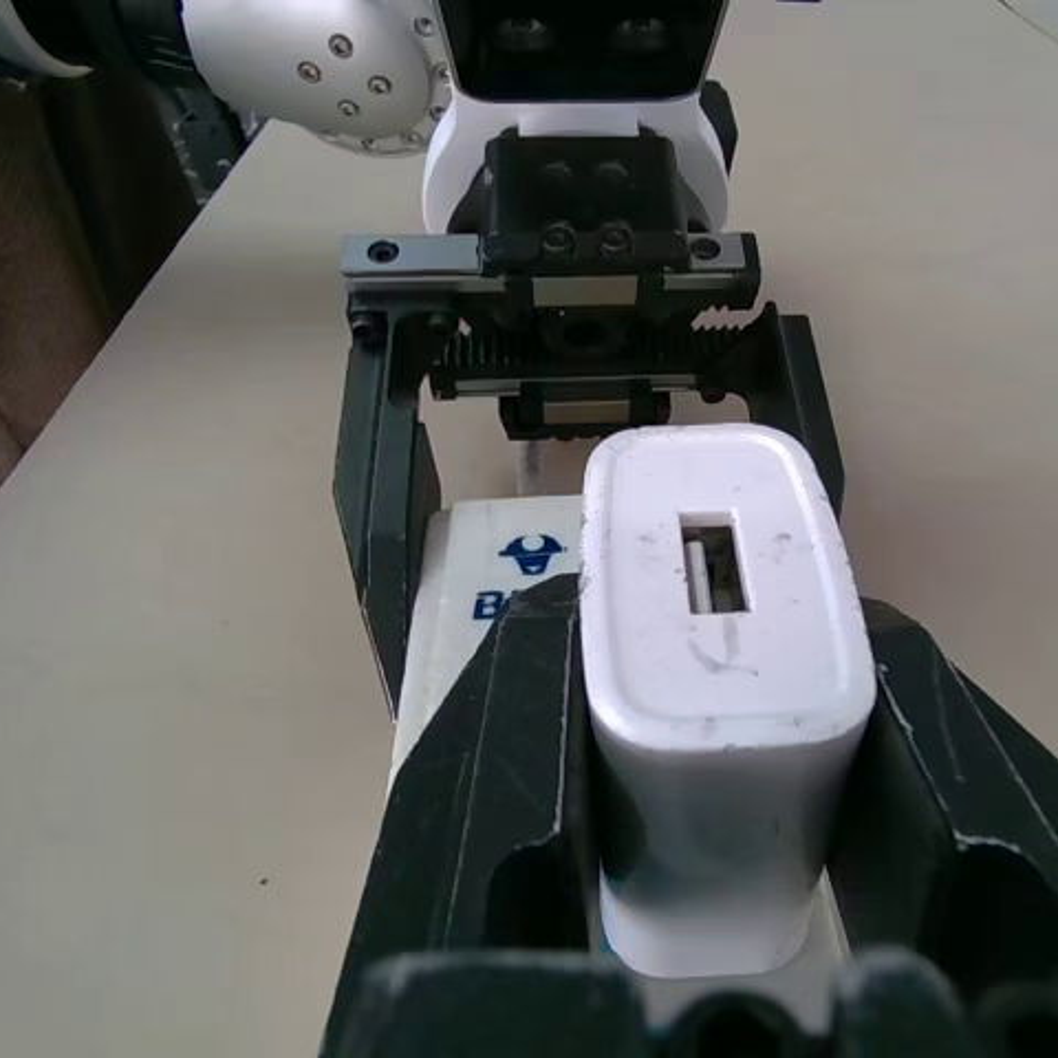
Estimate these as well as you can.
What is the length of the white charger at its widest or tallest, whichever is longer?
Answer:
About 5.5 centimeters.
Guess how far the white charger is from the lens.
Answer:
About 6.9 centimeters.
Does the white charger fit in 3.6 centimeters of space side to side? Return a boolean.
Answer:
True
